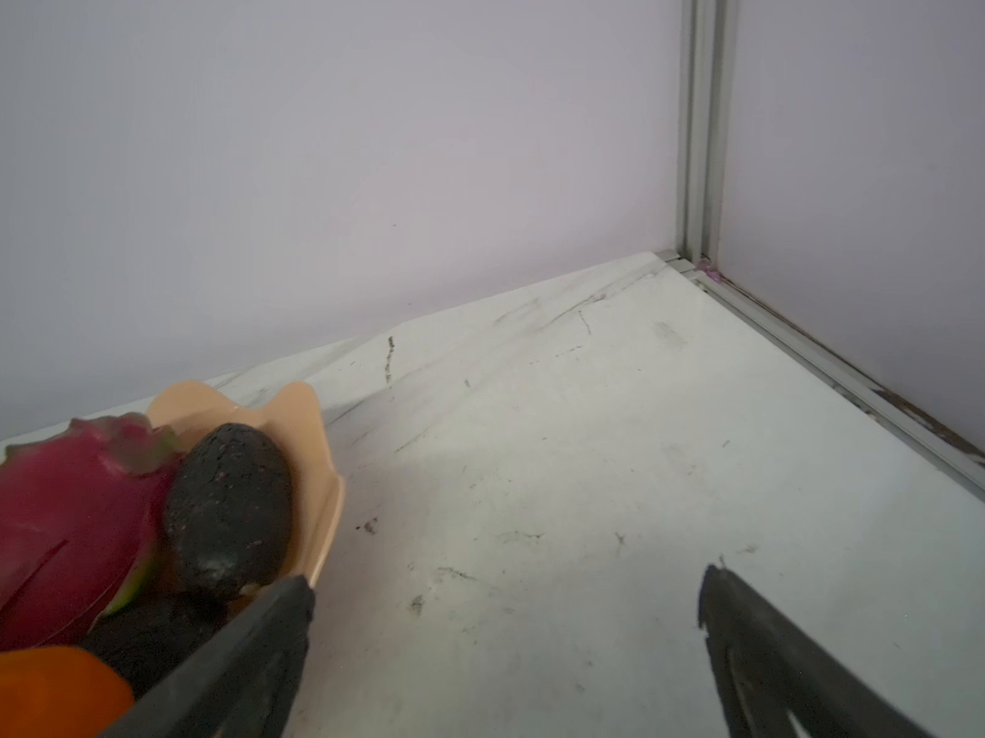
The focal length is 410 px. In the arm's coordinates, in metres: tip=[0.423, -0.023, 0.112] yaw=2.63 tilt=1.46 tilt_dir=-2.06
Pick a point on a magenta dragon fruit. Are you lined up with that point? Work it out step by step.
Magenta dragon fruit: pixel (45, 525)
Where the gripper would land if it went straight down: below the picture
Error right in the picture ≈ -0.197 m
Error up in the picture ≈ 0.056 m
Picture right, in the arm's axes = (cos(yaw), sin(yaw)) = (cos(2.63), sin(2.63)) = (-0.872, 0.490)
Picture up, in the arm's axes = (-sin(yaw), cos(yaw)) = (-0.490, -0.872)
Move = error right × picture right + error up × picture up = -0.197 × (-0.872, 0.490) + 0.056 × (-0.490, -0.872) = (0.144, -0.145) m
New position = tip + move = (0.423, -0.023) + (0.144, -0.145) = (0.567, -0.168) m
Length of the move = √(0.144² + (-0.145)²) = 0.204 m
Lined up (within 0.02 m)? 0.204 ≥ 0.02, so no
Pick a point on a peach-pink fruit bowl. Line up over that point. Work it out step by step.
Peach-pink fruit bowl: pixel (306, 420)
Where the gripper would land if it went straight down: below the picture
Error right in the picture ≈ -0.118 m
Error up in the picture ≈ 0.124 m
Picture right, in the arm's axes = (cos(yaw), sin(yaw)) = (cos(2.63), sin(2.63)) = (-0.872, 0.490)
Picture up, in the arm's axes = (-sin(yaw), cos(yaw)) = (-0.490, -0.872)
Move = error right × picture right + error up × picture up = -0.118 × (-0.872, 0.490) + 0.124 × (-0.490, -0.872) = (0.042, -0.166) m
New position = tip + move = (0.423, -0.023) + (0.042, -0.166) = (0.465, -0.189) m
Length of the move = √(0.042² + (-0.166)²) = 0.171 m
Lined up to begin with (within 0.02 m)? 0.171 ≥ 0.02, so no
